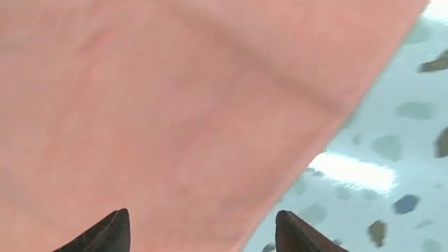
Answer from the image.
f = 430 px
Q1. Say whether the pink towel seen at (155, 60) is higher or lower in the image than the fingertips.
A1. higher

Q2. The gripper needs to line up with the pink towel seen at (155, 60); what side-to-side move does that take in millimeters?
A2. left 30

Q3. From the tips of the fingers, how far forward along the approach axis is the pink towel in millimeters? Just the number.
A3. 139

